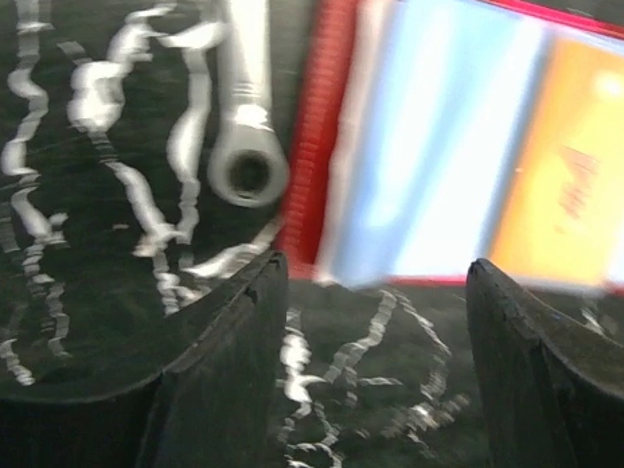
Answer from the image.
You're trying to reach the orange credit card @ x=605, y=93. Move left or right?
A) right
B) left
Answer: A
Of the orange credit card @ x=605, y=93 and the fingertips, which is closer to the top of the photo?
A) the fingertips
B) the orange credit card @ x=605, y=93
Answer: B
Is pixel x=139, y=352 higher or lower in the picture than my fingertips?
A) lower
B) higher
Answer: A
